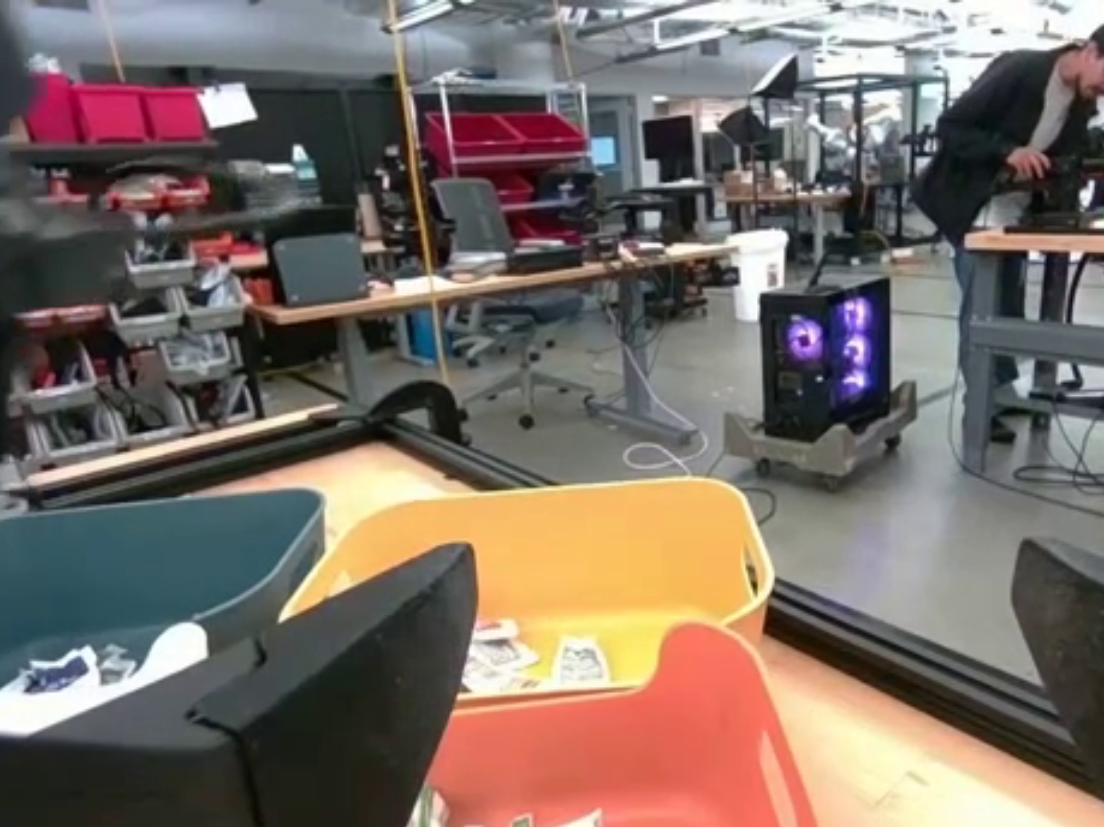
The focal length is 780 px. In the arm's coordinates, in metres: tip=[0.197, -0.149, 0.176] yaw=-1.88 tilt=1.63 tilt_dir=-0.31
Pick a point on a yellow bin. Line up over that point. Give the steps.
Yellow bin: pixel (612, 561)
Spot straight below the gripper: below the picture
Gap right in the picture ≈ -0.052 m
Gap up in the picture ≈ 0.305 m
Picture right, in the arm's axes = (cos(yaw), sin(yaw)) = (cos(-1.88), sin(-1.88)) = (-0.304, -0.953)
Picture up, in the arm's axes = (-sin(yaw), cos(yaw)) = (0.953, -0.304)
Move = gap right × picture right + gap up × picture up = -0.052 × (-0.304, -0.953) + 0.305 × (0.953, -0.304) = (0.306, -0.043) m
Target = tip + move = (0.197, -0.149) + (0.306, -0.043) = (0.503, -0.192) m
Distance to move = √(0.306² + (-0.043)²) = 0.309 m
Lined up before the move (within 0.02 m)? 0.309 ≥ 0.02, so no
